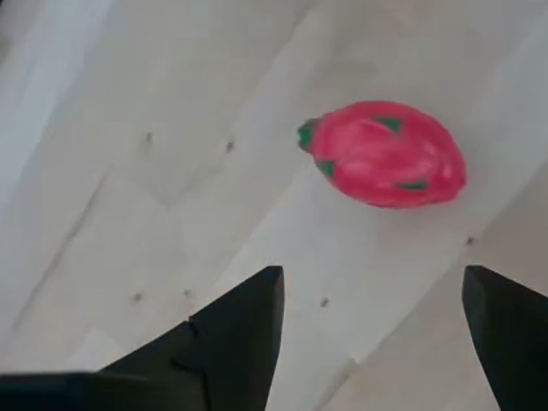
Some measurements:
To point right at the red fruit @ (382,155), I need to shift 0.008 m to the right and 0.018 m up.
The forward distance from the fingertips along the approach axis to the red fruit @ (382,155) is 0.079 m.
